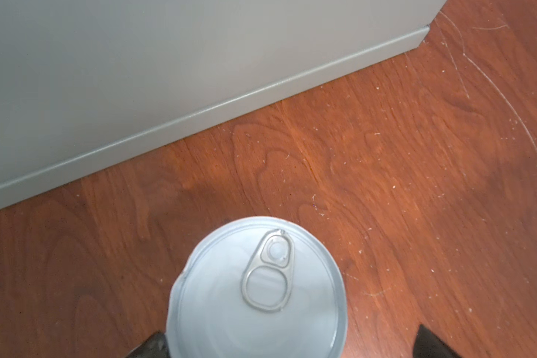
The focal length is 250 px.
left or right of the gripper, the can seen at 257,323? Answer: Left
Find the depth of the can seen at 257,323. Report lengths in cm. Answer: 10.5 cm
